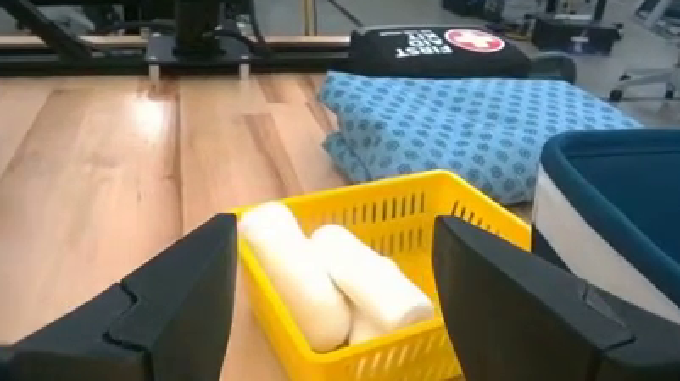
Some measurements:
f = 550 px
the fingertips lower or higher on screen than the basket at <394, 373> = higher
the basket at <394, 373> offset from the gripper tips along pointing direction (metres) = 0.092
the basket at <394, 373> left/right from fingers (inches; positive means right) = 1.3
